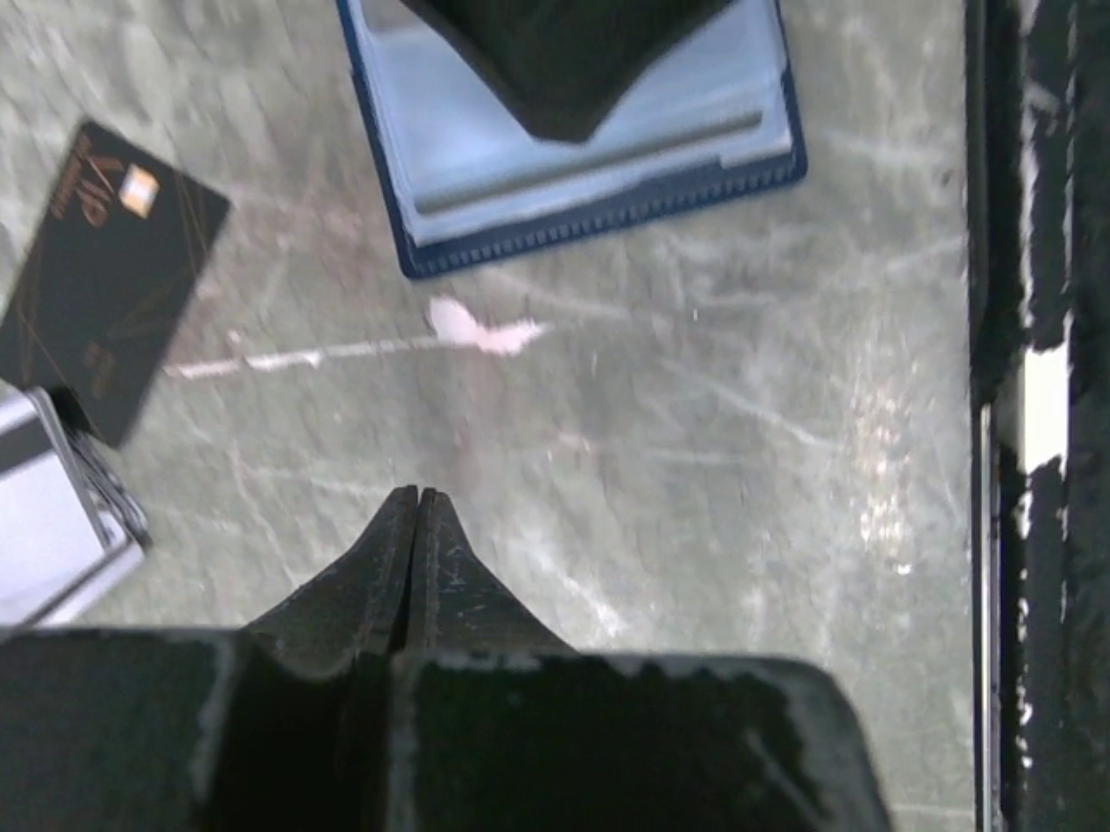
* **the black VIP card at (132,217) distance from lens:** 21.8 cm
